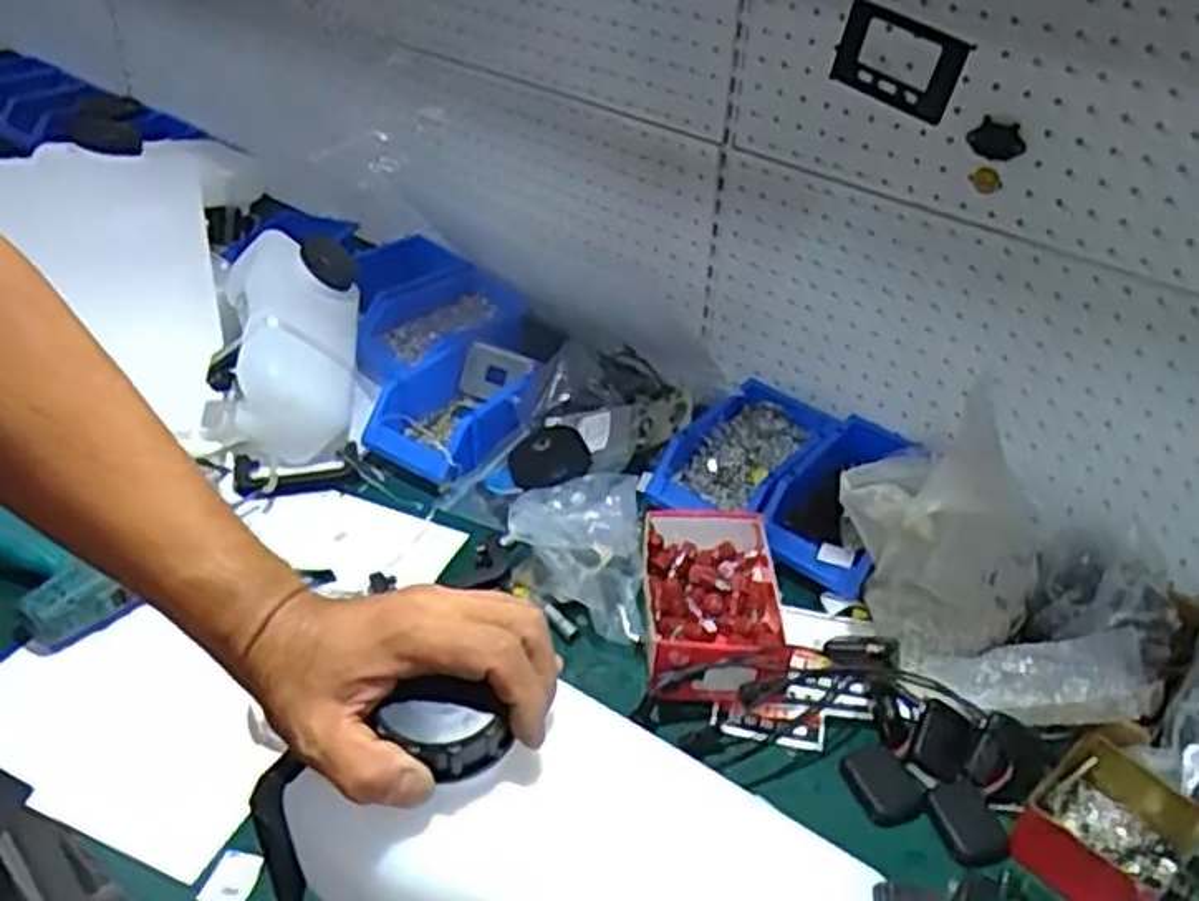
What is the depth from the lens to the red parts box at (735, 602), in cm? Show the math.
Opposite edges: (716, 511), (716, 702)
Real size across the line of sight ≈ 16.6 cm
Apparent size = 702 - 511 = 191 px
Focal length ≈ 990 px
Depth = focal length · real size / apparent size = 990 · 16.6 / 191 = 86.0 cm
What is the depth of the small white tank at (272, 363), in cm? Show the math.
Opposite edges: (312, 236), (284, 468)
Real size across the line of sight ≈ 24.8 cm
Apparent size = √((312 - 284)² + (468 - 236)²) = 234 px
Depth = focal length · real size / apparent size = 990 · 24.8 / 234 = 104.9 cm
